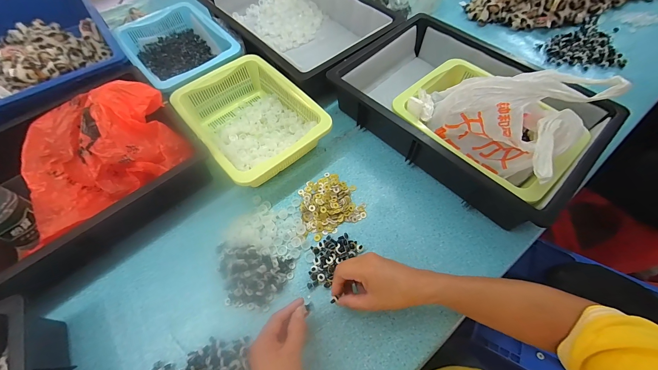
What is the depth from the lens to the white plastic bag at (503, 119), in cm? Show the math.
Edges: (408, 110), (630, 83)
Physical size parallel to the image plane ≈ 35.3 cm
Apparent size = √((630 − 408)² + (110 − 83)²) = 224 px
Focal length ≈ 280 px
Depth = focal length × physical size / apparent size = 280 × 35.3 / 224 = 44.1 cm
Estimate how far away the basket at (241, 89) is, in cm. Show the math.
Edges: (217, 69), (292, 163)
Physical size parallel to the image plane ≈ 24.3 cm
Apparent size = √((292 − 217)² + (163 − 69)²) = 120 px
Depth = focal length × physical size / apparent size = 280 × 24.3 / 120 = 56.7 cm
